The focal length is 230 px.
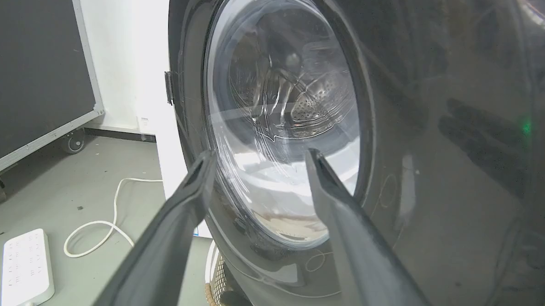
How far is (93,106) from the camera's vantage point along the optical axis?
3.353 ft

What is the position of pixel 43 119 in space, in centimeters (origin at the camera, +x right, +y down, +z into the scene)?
(-88.2, -12.9, 79.5)

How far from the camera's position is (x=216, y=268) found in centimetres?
48.3

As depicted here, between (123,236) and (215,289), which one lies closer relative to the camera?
(215,289)

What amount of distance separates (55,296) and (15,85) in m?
0.692

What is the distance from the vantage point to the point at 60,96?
84.6 cm

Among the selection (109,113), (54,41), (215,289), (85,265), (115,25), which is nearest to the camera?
(215,289)

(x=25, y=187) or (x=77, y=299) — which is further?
(x=25, y=187)

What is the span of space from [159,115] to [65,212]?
0.598 metres

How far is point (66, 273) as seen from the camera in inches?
21.85

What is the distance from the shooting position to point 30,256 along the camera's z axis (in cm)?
55.0

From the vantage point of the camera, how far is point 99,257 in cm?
60.3

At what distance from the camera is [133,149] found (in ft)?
3.581

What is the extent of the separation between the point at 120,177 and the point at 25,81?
0.467 meters

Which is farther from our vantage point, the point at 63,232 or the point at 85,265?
the point at 63,232

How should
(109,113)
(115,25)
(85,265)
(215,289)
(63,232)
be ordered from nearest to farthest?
1. (215,289)
2. (85,265)
3. (63,232)
4. (115,25)
5. (109,113)

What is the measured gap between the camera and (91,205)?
0.761 m

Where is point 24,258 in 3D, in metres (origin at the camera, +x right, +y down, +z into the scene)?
(-0.654, 0.282, 0.543)

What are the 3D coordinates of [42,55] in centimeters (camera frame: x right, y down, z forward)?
(-84.6, -35.7, 74.3)

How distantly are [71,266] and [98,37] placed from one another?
91.0 centimetres

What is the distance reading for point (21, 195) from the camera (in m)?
0.770

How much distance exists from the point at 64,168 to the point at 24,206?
230mm

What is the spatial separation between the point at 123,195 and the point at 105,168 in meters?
0.229
